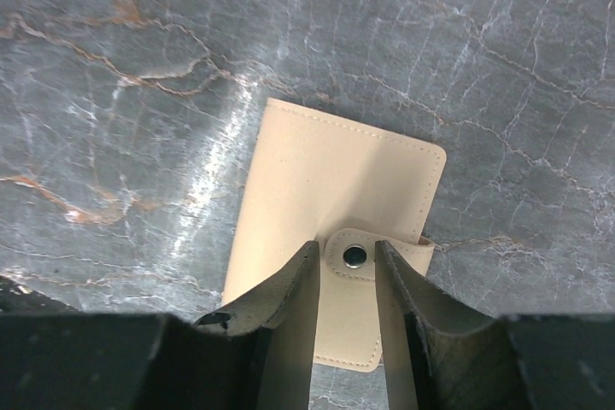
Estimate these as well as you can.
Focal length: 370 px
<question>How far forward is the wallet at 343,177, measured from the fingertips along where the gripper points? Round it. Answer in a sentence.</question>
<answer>The forward offset of the wallet at 343,177 from the gripper's fingertips along the tool axis is 1 in.</answer>
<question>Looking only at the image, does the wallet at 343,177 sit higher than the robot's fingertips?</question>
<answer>Yes.</answer>
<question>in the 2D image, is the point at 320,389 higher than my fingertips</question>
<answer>No.</answer>
